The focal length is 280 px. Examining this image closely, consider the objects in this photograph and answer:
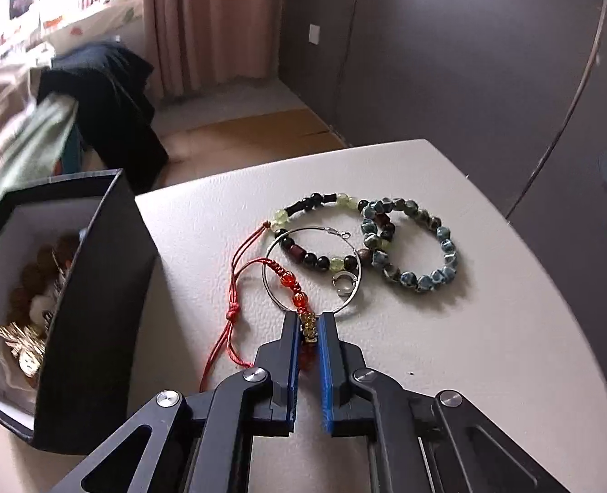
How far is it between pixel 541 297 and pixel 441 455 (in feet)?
0.53

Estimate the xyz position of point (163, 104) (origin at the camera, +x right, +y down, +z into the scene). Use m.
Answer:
(-0.745, -0.753, 1.213)

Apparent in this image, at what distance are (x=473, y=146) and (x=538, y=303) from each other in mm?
513

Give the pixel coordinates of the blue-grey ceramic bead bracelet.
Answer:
(415,246)

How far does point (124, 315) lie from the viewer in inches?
4.18

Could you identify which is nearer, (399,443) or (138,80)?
(399,443)

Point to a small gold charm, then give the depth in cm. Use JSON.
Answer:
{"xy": [309, 327], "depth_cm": 12.4}

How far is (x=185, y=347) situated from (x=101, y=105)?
706mm

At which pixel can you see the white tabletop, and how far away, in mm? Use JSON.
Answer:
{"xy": [465, 364], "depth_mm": 119}

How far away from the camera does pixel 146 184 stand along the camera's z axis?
2.624 feet

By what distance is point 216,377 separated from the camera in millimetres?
112

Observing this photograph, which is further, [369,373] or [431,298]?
[431,298]

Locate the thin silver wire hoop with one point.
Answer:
[312, 273]

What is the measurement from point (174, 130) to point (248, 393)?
1262 mm

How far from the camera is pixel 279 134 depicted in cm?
105.0

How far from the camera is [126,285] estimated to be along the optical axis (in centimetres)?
11.0

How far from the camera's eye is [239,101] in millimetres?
1239

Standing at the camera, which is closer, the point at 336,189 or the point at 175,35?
the point at 336,189

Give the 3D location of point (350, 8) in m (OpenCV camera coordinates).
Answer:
(0.157, -0.812, 0.687)

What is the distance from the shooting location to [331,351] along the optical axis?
93mm

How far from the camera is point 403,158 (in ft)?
0.71
